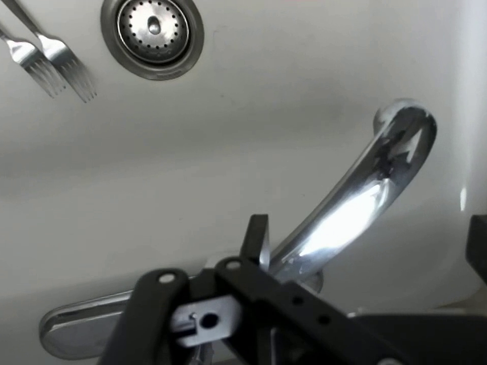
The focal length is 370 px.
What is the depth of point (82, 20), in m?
0.419
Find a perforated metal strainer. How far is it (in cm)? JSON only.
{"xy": [153, 26], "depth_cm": 44.0}
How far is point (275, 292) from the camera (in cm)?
9.5
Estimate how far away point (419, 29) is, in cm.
39.5
